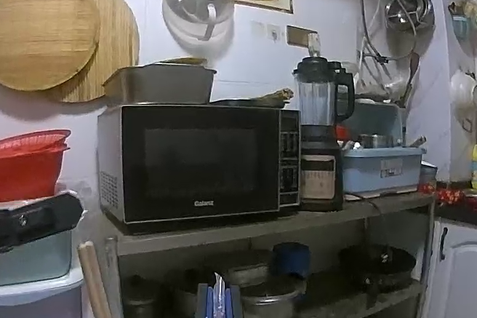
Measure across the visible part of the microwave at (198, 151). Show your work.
Actual size ≈ 25.9 cm
Opposite edges: (198, 105), (198, 219)
Size in pixels = 219 − 105 = 114 px
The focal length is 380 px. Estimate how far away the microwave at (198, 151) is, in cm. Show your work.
Depth = focal length × actual size ÷ size in pixels = 380 × 25.9 ÷ 114 = 86.3 cm
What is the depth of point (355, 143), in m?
1.164
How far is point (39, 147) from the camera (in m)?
0.749
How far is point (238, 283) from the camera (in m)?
1.058
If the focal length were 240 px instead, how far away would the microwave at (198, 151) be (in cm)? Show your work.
Depth = focal length × actual size ÷ size in pixels = 240 × 25.9 ÷ 114 = 54.5 cm
